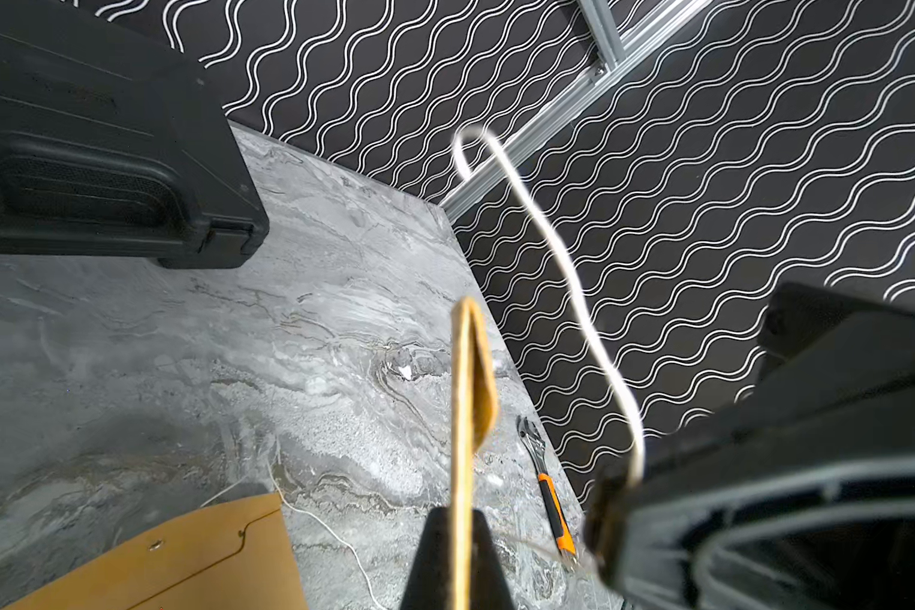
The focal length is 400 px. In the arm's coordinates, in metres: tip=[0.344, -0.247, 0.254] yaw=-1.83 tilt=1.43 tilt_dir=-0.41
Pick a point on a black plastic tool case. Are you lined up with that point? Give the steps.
Black plastic tool case: pixel (64, 141)
Spot straight below the gripper: (462, 534)
Gap right in the picture ≈ -0.172 m
Gap up in the picture ≈ 0.199 m
Picture right, in the arm's axes = (cos(yaw), sin(yaw)) = (cos(-1.83), sin(-1.83)) = (-0.256, -0.967)
Picture up, in the arm's axes = (-sin(yaw), cos(yaw)) = (0.967, -0.256)
Move = gap right * picture right + gap up * picture up = -0.172 * (-0.256, -0.967) + 0.199 * (0.967, -0.256) = (0.236, 0.115) m
Target = tip + move = (0.344, -0.247) + (0.236, 0.115) = (0.580, -0.132) m
Distance to move = sqrt(0.236^2 + 0.115^2) = 0.263 m
Lined up (within 0.02 m)? 0.263 >= 0.02, so no
